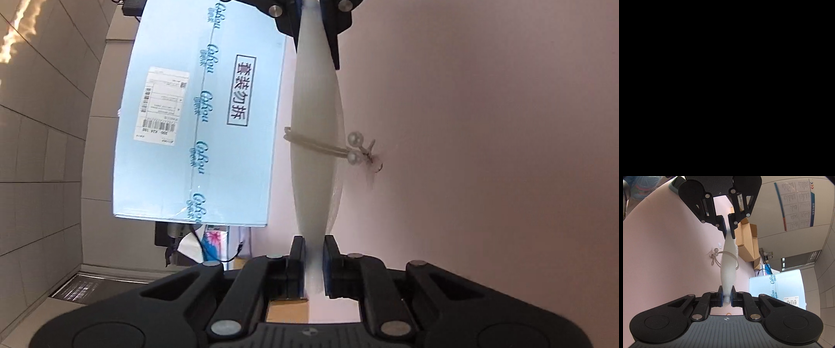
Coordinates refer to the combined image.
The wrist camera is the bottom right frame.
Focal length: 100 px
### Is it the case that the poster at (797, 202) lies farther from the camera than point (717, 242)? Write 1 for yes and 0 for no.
1

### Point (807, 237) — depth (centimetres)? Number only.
179

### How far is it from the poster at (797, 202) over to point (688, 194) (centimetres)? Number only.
193

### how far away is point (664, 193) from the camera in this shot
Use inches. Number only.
6

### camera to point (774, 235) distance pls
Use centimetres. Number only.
198

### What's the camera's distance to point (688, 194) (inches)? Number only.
5

